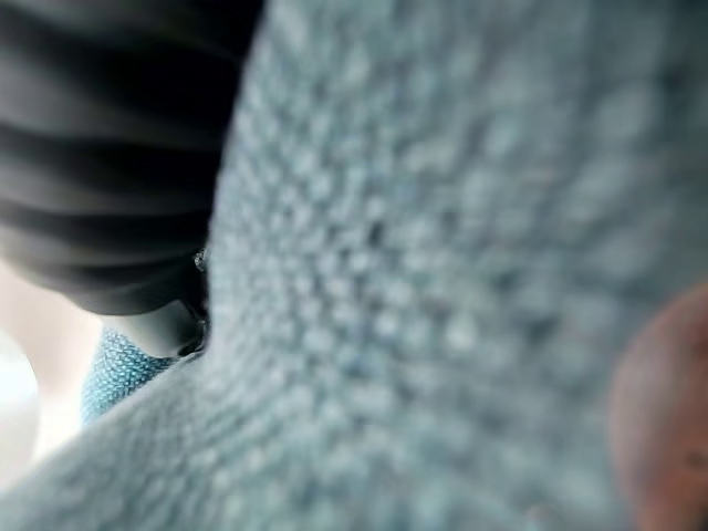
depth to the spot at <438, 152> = 3.8 centimetres.
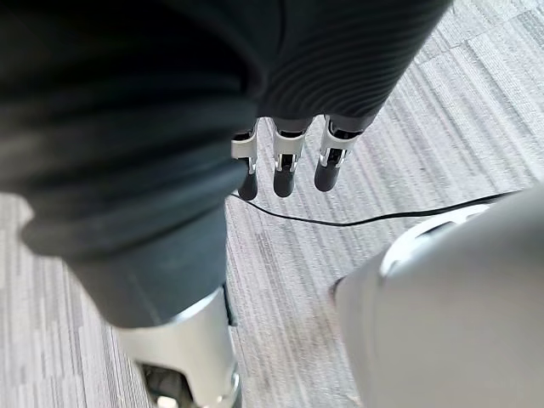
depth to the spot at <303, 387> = 55.1 centimetres.
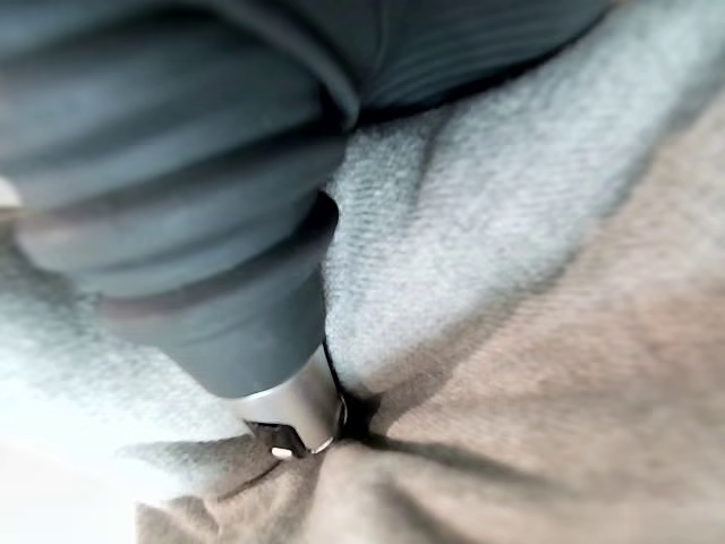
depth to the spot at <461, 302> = 7.7 centimetres.
